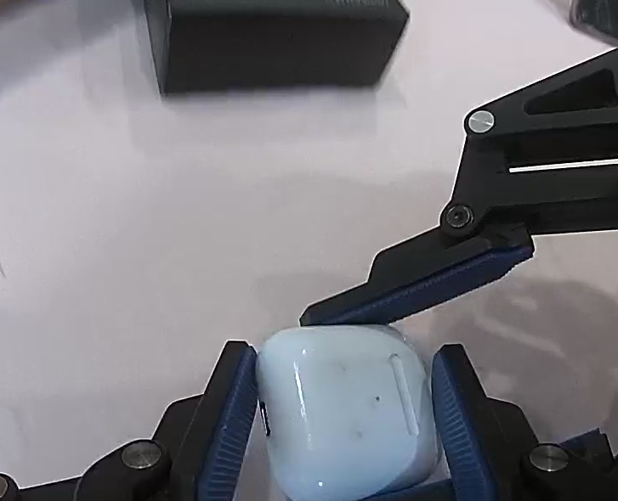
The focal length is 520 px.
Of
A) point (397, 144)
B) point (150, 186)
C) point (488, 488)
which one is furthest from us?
point (397, 144)

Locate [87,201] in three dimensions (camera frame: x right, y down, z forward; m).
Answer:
(-0.075, -0.016, 0.165)

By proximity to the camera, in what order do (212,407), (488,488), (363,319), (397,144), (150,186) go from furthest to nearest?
(397,144)
(150,186)
(363,319)
(212,407)
(488,488)

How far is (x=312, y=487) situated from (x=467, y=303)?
96 millimetres

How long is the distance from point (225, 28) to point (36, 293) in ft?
0.372

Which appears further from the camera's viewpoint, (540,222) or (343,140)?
(343,140)

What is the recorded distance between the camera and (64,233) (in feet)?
0.513

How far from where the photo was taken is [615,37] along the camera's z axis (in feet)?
1.152

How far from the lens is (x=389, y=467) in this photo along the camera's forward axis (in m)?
0.115

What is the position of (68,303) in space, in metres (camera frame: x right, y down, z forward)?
(-0.072, 0.016, 0.145)

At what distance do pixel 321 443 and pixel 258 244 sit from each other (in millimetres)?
78

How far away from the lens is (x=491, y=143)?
121 millimetres

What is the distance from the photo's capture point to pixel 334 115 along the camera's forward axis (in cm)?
21.6

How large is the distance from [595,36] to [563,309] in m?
0.288

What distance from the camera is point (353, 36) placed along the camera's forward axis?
7.77 inches

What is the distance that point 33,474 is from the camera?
117 mm

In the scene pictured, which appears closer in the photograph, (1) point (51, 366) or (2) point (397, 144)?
(1) point (51, 366)

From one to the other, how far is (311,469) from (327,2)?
161 mm

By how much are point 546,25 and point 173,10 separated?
0.294 m

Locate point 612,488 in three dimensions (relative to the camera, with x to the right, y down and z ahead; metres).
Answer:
(0.047, 0.038, 0.066)

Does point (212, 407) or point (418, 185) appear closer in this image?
point (212, 407)

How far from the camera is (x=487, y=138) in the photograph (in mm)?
121

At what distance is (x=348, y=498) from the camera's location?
4.52 inches
